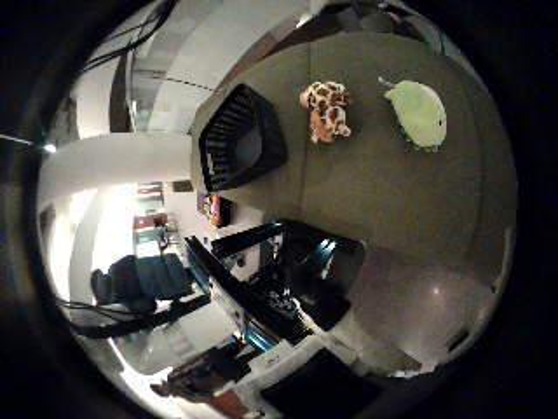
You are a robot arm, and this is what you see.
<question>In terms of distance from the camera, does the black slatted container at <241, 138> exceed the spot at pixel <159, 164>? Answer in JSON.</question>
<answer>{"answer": false}</answer>
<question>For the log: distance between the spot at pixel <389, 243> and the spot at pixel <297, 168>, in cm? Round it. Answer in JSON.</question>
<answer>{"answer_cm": 34}</answer>
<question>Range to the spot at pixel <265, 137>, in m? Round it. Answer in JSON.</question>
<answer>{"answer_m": 0.31}</answer>
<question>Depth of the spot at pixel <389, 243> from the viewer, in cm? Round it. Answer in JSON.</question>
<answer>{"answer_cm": 27}</answer>
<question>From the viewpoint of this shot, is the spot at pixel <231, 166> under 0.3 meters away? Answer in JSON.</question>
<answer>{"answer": false}</answer>
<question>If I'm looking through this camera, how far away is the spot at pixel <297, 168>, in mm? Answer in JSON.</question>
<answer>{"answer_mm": 406}</answer>
